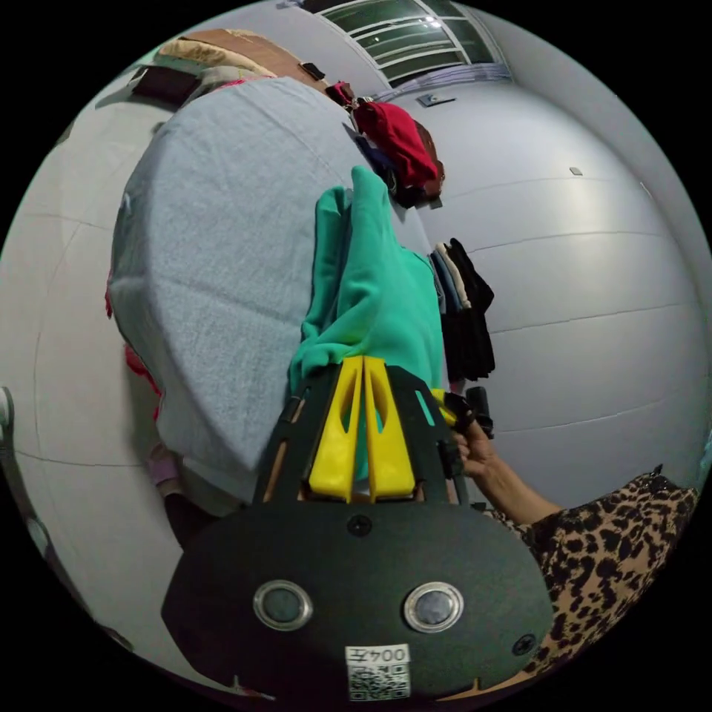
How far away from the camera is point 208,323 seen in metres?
0.096

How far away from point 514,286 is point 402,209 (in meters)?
0.785

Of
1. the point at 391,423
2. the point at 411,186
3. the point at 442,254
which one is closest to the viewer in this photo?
the point at 391,423

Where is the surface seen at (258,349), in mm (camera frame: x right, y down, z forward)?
(-64, -9, 123)

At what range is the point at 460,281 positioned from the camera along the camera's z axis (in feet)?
2.404

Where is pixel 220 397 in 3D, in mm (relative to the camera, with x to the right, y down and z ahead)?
(-75, 18, 98)

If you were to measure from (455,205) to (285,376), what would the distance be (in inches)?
63.80

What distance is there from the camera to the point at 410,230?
595 mm

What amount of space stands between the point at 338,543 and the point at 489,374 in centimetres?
114.7

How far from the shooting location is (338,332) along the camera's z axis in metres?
0.137

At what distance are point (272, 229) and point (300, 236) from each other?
32mm

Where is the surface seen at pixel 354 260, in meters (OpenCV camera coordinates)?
(-0.004, -0.080, 0.151)

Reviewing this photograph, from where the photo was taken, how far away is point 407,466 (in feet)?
0.218

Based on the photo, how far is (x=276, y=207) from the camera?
141mm

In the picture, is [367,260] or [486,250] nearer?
[367,260]

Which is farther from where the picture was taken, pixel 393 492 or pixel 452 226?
pixel 452 226

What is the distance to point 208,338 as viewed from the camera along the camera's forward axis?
9.6cm

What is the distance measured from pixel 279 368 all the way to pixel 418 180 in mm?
627

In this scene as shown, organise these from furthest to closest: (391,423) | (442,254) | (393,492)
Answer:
(442,254)
(391,423)
(393,492)

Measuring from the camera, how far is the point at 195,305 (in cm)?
8.9

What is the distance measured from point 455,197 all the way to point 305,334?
1.636 meters

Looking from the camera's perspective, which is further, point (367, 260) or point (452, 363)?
point (452, 363)

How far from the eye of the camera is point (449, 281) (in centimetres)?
75.7
